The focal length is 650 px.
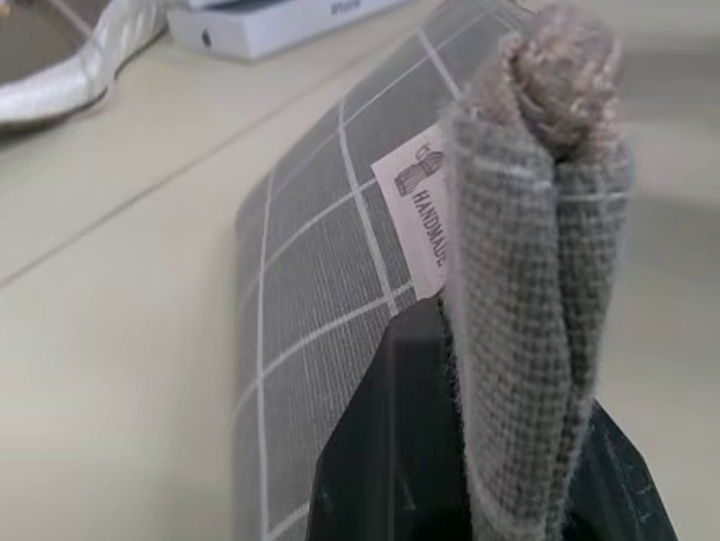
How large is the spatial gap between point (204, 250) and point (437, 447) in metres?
0.183

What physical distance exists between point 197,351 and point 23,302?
0.255 ft

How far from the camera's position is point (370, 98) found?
0.175 meters

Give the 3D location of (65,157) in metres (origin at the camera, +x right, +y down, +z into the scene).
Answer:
(-0.144, -0.056, 0.321)

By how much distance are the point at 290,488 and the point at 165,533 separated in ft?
0.108

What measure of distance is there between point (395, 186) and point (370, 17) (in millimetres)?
380

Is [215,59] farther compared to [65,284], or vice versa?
[215,59]

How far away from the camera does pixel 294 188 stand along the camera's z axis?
191mm

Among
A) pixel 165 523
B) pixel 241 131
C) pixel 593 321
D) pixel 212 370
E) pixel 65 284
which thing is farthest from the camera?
pixel 241 131

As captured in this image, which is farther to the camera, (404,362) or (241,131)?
(241,131)

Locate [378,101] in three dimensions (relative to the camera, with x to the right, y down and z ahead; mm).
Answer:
(5, -44, 169)

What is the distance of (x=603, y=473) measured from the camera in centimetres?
5.8

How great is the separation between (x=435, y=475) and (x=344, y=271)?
7.6 cm

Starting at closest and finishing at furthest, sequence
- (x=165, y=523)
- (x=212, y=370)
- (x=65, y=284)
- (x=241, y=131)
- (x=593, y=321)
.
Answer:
(x=593, y=321)
(x=165, y=523)
(x=212, y=370)
(x=65, y=284)
(x=241, y=131)

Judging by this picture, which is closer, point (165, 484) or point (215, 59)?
point (165, 484)

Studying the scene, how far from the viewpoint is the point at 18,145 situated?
13.40 inches

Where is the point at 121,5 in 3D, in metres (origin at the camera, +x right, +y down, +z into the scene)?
(-0.156, -0.173, 0.425)

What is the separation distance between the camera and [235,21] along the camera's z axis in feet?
1.344

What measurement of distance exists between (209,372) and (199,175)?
0.136m

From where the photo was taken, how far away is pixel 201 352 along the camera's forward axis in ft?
0.592

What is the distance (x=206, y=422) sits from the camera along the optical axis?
156 millimetres

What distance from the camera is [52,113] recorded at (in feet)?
1.129

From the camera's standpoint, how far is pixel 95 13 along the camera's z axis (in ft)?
1.294
